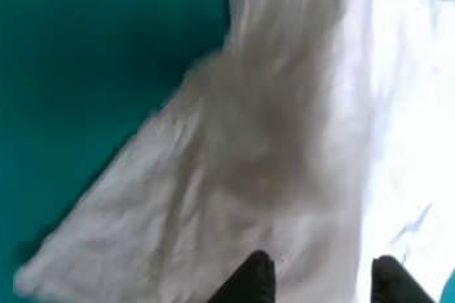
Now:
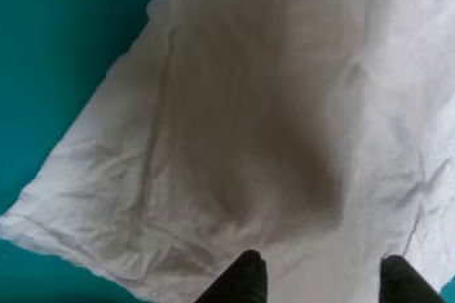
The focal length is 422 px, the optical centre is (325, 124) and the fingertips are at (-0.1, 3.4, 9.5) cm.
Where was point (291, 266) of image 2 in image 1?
out of view
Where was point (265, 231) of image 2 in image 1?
[278, 273]
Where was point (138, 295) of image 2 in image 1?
out of view
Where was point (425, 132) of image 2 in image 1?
[415, 181]
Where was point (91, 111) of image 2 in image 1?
[118, 164]
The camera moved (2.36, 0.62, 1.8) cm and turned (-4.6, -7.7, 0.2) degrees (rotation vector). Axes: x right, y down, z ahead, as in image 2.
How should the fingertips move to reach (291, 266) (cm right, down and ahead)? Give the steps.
Same point in image 1: out of view, so can't triangulate
Depth by eye ≈ 15.1 cm
Right of the camera = (x - centre x) * depth / focal length = (291 - 325) * 15.1 / 422 = -1.2 cm
Down from the camera = (y - centre y) * depth / focal length = (266 - 124) * 15.1 / 422 = 5.1 cm
From the fingertips = (right, down, depth) - fingertips = (-1.2, 5.1, 15.1) - (-0.1, 3.4, 9.5) = (-1.1, 1.7, 5.6) cm
If I closed now, would that point be between the fingertips? no
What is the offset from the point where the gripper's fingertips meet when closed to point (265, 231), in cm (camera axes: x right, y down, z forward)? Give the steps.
Same point in image 1: (278, 273)
Lens distortion: small
Corrected for the turn = (278, 273) rotated by (4.6, 7.7, -0.2) degrees = (336, 235)
Disparity in x = 336 - 265 = 71 px
Pixels from centre = 336 - 325 = 11 px
Depth = (focal length * move right - pixels from centre * move ahead) / disparity = (422 * 2.36 - 11 * 1.8) / 71 = (995.92 - 19.8) / 71 = 976.12 / 71 = 13.7 cm
Right of the camera = (x - centre x) * depth / focal length = (265 - 325) * 13.7 / 422 = -1.9 cm
Down from the camera = (y - centre y) * depth / focal length = (231 - 124) * 13.7 / 422 = 3.5 cm
From the fingertips = (right, down, depth) - fingertips = (-1.9, 3.5, 13.7) - (-0.1, 3.4, 9.5) = (-1.8, 0.1, 4.2) cm
If I closed now, would that point be between the fingertips? no
